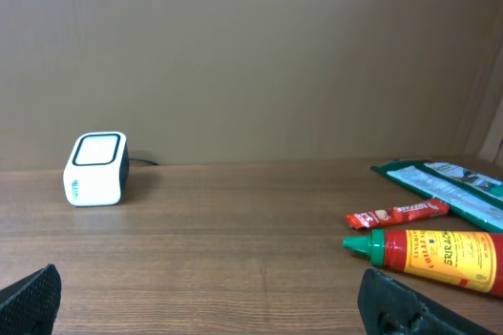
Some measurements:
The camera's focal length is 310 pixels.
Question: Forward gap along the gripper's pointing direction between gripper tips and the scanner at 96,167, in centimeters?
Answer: 37.5

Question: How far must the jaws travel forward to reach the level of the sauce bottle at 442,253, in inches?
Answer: 7.1

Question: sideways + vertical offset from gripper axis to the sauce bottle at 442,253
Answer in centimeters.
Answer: 23.8 right, 13.8 down

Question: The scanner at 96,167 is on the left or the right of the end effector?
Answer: left

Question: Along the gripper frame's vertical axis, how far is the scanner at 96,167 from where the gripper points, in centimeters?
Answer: 12.9 down

